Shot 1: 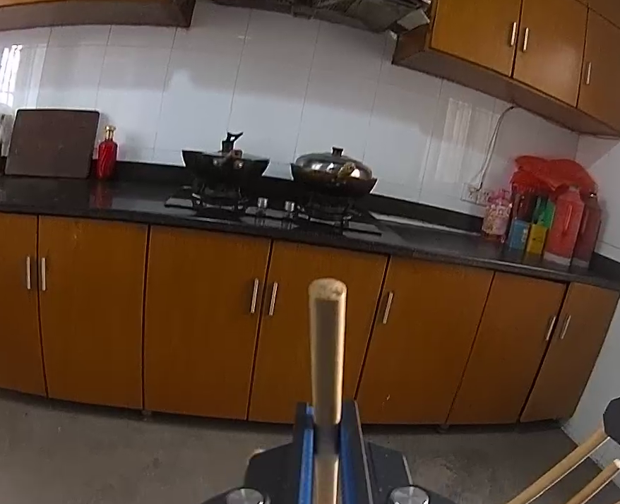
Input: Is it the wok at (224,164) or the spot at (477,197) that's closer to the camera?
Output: The wok at (224,164)
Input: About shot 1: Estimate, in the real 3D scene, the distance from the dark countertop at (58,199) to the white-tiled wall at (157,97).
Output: 0.66 m
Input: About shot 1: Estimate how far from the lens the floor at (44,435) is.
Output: 1.21 m
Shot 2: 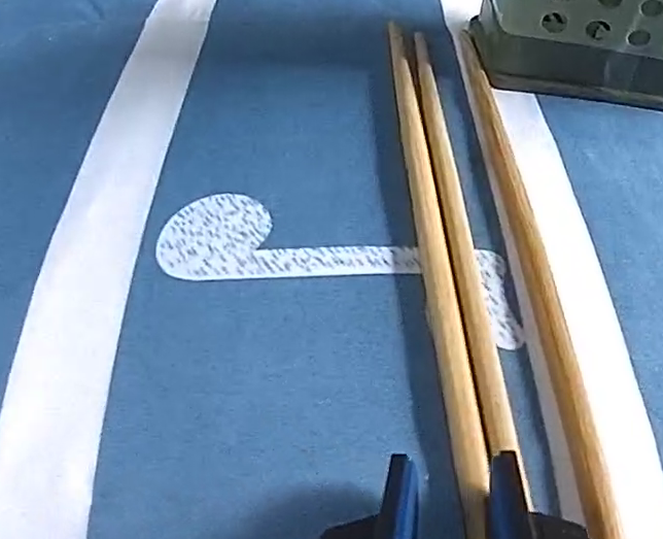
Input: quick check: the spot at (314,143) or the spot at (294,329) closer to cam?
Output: The spot at (294,329)
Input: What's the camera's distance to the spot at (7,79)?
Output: 0.23 m
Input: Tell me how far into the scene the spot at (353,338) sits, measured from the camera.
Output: 0.16 m
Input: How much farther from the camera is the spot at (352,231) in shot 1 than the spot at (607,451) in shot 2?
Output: 1.31 m
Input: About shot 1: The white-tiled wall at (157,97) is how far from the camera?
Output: 1.70 m
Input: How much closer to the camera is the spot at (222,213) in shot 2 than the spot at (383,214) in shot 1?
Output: 1.78 m
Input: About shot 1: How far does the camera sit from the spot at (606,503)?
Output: 1.23 m
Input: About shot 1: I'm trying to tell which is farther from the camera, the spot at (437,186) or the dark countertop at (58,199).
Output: The spot at (437,186)
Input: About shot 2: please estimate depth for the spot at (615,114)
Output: 0.23 m
